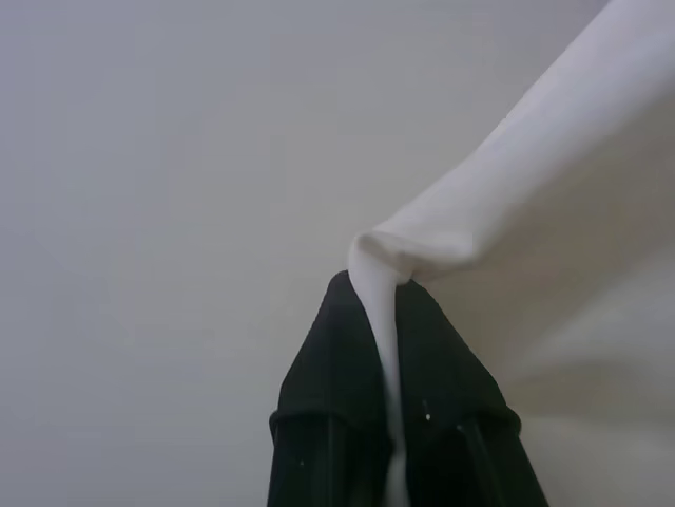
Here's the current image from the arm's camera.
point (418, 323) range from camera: 2.7in
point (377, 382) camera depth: 2.4in
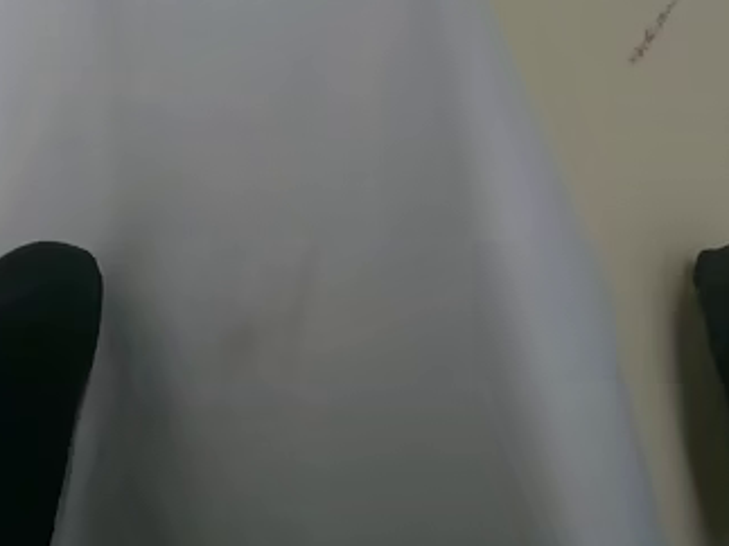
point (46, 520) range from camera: 3.1in
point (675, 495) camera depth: 3.4in
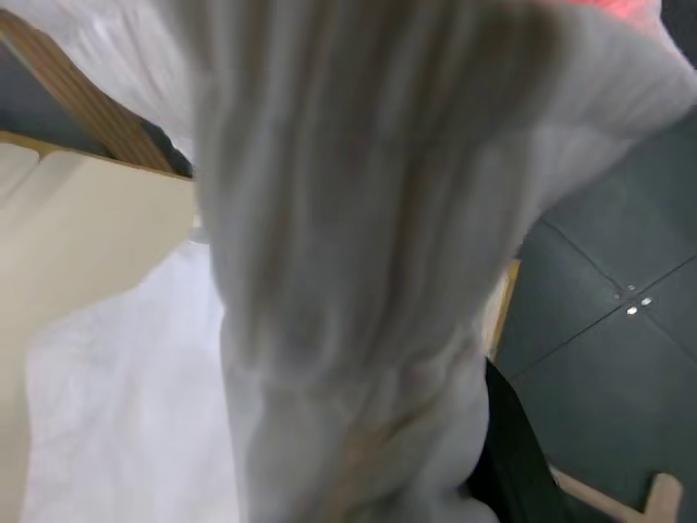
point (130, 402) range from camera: 9.6in
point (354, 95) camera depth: 2.0in
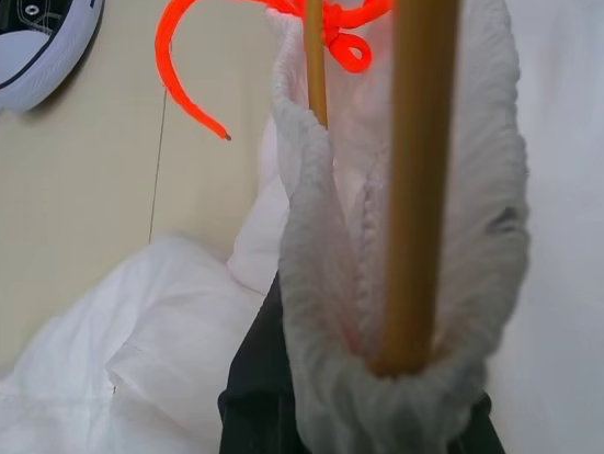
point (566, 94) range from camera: 6.9in
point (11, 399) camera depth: 9.8in
